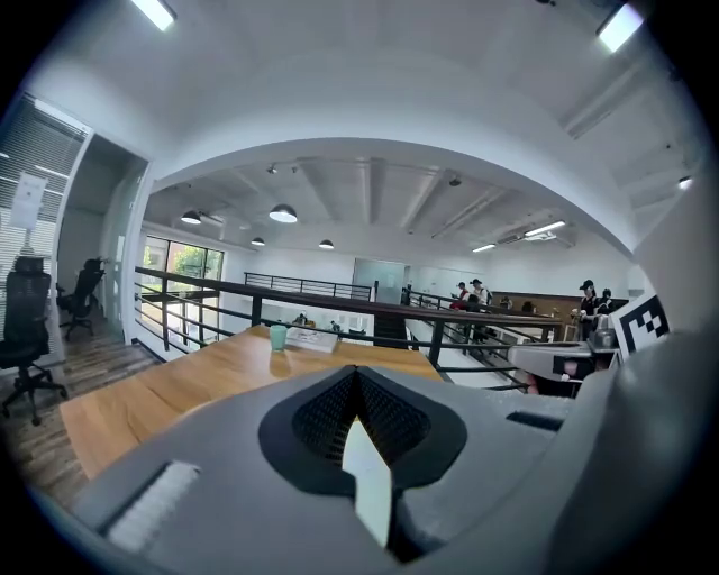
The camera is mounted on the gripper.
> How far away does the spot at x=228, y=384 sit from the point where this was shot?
1.3ft.
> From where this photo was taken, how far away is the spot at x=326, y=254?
23.6ft.
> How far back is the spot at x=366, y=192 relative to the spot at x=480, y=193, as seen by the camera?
3.7ft.
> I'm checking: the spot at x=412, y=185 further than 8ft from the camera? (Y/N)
Y.
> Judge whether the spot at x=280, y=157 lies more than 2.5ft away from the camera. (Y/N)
Y.
